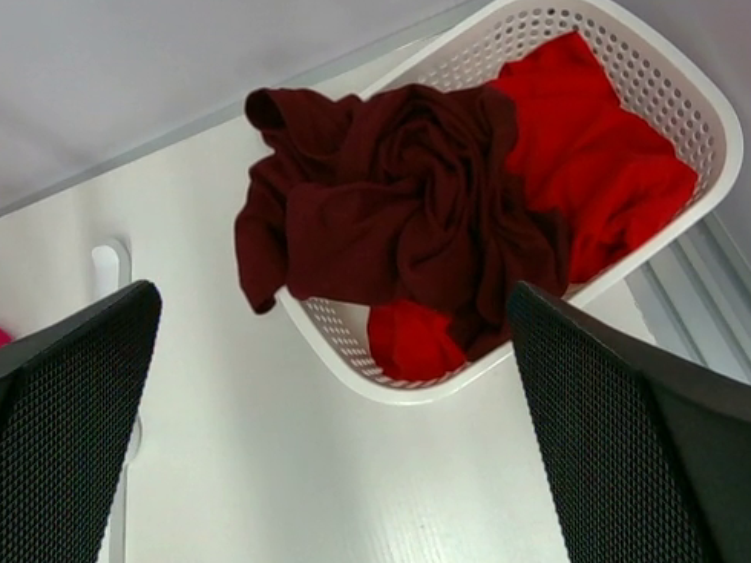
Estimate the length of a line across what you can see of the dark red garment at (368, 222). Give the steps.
Actual size ≈ 25.1 cm
Opposite edges: (236, 222), (561, 222)
Size in pixels = 561 - 236 = 325 px
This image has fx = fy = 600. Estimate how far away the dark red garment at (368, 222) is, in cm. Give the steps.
Depth = focal length · actual size / size in pixels = 600 · 25.1 / 325 = 46.3 cm
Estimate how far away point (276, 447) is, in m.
0.510
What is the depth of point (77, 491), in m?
0.104
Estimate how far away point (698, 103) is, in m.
0.444
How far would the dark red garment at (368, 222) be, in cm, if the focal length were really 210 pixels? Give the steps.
Depth = focal length · actual size / size in pixels = 210 · 25.1 / 325 = 16.2 cm
